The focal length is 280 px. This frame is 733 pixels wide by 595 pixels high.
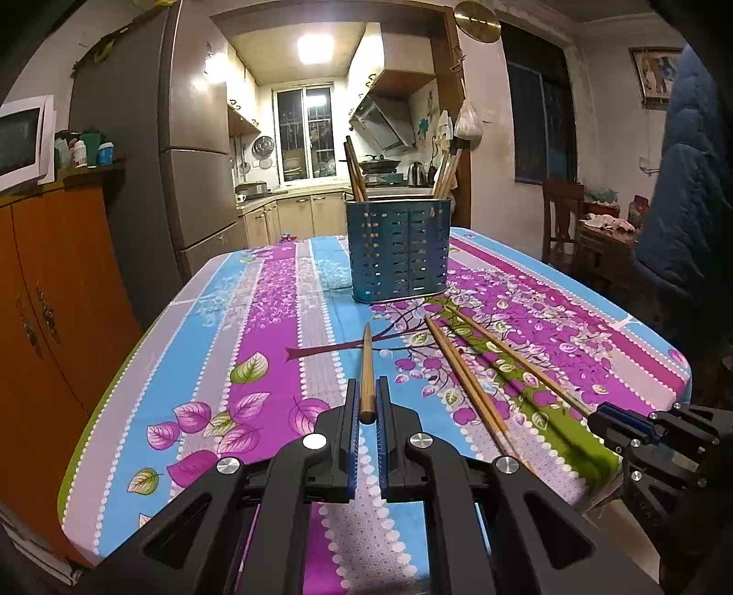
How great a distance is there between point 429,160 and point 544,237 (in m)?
1.048

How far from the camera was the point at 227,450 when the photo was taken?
7.45 inches

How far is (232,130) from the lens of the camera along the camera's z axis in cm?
239.1

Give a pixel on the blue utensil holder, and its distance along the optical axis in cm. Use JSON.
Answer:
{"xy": [397, 249], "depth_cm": 37.1}

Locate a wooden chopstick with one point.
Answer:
(366, 365)

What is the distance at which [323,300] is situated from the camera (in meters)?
0.422

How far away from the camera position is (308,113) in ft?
9.802

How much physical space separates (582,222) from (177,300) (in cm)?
156.3

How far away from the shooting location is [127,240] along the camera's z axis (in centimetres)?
71.6

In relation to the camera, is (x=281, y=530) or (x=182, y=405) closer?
(x=281, y=530)

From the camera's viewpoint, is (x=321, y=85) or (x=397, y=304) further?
(x=321, y=85)

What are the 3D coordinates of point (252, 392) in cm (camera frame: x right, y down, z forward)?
(-11.0, 7.8, 25.1)

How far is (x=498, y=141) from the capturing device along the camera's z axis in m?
1.398

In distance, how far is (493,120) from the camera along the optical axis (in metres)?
1.328

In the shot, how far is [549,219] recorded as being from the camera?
165.1 cm

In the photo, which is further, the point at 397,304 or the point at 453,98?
the point at 453,98

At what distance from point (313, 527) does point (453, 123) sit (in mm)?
1874

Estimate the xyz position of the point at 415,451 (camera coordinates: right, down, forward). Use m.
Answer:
(0.015, 0.042, 0.076)

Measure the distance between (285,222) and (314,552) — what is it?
329.6cm
